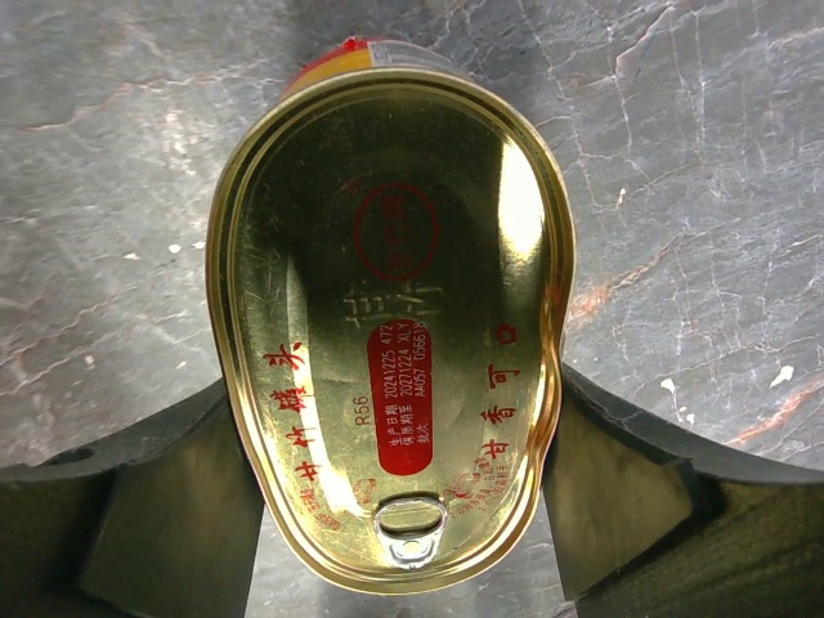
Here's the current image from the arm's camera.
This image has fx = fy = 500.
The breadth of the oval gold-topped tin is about 66 millimeters.
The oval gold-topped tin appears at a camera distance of 88 millimeters.
